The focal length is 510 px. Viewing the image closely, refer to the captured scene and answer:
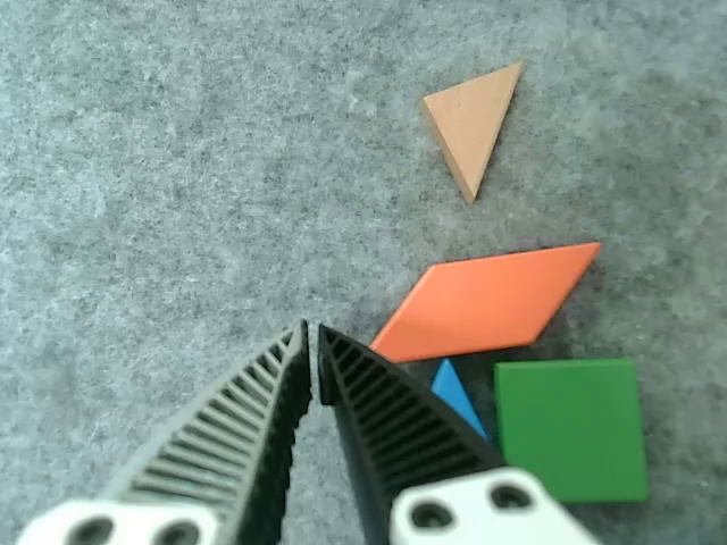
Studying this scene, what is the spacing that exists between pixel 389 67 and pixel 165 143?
2.98 inches

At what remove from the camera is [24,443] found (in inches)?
6.00

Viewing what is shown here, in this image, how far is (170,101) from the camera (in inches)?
6.59

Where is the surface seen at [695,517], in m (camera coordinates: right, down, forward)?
(0.090, 0.064, 0.138)

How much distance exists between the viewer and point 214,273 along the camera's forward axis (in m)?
0.16

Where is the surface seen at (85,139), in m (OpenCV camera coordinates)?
(-0.091, -0.046, 0.168)

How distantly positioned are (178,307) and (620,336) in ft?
0.43

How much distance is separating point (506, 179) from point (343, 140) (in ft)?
0.17

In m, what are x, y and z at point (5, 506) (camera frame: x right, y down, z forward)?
(-0.106, 0.067, 0.150)

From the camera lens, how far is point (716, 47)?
6.22 inches

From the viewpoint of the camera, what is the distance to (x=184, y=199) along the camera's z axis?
0.16 metres

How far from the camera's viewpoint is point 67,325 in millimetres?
157

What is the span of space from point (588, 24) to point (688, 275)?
0.274 feet

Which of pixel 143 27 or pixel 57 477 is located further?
pixel 143 27

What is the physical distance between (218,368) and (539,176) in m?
0.11

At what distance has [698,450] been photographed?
0.462 feet

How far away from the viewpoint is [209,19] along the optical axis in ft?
0.56

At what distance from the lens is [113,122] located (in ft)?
0.55

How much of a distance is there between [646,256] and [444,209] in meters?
0.06
